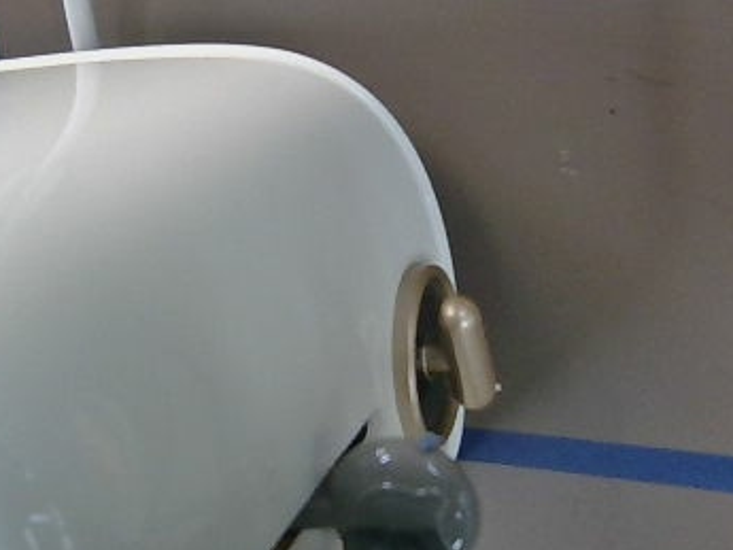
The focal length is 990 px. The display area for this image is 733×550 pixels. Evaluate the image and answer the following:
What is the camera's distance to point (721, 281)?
0.759 ft

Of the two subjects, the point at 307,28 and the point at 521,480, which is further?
the point at 521,480

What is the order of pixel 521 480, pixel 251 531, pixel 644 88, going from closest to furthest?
pixel 251 531 → pixel 644 88 → pixel 521 480

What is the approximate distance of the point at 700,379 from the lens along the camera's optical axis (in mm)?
241

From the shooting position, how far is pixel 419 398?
0.206 meters

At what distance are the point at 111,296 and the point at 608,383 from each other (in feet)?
0.490

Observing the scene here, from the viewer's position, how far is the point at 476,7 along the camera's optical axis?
22.7 centimetres

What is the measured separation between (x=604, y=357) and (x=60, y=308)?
0.508 ft

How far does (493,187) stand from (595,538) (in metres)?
0.098

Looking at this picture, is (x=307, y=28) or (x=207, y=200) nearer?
(x=207, y=200)

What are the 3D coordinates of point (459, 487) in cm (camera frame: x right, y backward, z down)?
(1.6, -17.2, 3.6)

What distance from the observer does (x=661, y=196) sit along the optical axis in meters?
0.229

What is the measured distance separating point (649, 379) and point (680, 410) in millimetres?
11

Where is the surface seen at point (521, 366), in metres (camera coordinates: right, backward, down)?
(0.039, -0.255, 0.023)

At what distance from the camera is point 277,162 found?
18.2 centimetres

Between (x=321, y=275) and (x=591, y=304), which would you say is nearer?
(x=321, y=275)

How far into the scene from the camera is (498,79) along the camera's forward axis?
231mm

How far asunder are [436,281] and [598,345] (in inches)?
2.17

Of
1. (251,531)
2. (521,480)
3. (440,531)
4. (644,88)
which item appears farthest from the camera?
(521,480)

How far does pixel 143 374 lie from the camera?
134mm

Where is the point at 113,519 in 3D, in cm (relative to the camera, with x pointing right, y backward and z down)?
(-3.2, -12.4, 3.1)

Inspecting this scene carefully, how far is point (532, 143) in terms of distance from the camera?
234mm

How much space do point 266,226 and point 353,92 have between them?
6.4 centimetres
